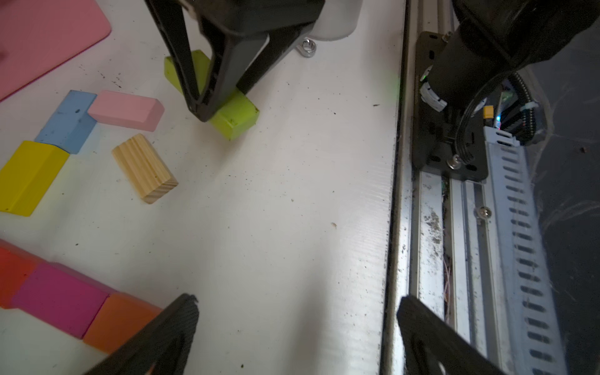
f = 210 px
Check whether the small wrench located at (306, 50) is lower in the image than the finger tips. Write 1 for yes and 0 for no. 0
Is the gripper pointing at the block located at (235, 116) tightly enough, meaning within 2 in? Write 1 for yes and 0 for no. 0
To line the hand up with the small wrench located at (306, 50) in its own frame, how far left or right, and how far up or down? right by 0.4 in, then up by 4.4 in
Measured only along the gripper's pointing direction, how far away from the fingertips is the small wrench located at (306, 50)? roughly 9.5 in
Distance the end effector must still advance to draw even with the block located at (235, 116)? roughly 4.4 in
